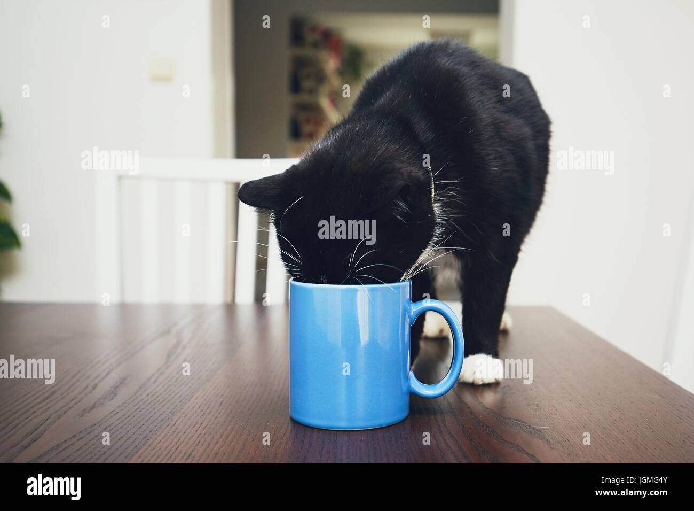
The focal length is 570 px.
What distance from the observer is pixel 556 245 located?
8.00 ft

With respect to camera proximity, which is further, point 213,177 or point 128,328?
point 213,177

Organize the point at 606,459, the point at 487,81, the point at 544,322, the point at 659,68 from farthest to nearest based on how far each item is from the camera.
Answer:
the point at 659,68
the point at 544,322
the point at 487,81
the point at 606,459

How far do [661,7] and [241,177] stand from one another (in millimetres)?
1990

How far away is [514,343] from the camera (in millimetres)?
840

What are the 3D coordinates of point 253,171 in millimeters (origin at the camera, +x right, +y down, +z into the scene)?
(-224, -201, 1360)

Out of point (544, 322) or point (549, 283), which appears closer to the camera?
point (544, 322)

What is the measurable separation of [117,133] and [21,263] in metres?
0.76

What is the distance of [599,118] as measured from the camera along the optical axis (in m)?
2.38

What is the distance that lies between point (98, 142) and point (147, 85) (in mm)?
338

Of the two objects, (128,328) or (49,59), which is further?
(49,59)

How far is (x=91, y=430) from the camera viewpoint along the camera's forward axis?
48 centimetres

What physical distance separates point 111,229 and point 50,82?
1.62m

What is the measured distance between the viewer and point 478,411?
54 cm

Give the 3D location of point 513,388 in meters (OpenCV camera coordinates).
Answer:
(0.18, 0.14, 0.62)

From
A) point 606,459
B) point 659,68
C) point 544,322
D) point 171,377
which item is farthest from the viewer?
point 659,68

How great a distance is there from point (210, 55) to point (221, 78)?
6.2 inches

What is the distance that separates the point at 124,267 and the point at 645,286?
230 centimetres

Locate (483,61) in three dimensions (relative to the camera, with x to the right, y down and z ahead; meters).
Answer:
(0.20, -0.28, 0.83)

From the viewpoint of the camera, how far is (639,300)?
2412mm

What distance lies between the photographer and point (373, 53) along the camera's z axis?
690cm

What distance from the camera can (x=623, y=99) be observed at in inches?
93.0

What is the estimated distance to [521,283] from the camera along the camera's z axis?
2467mm
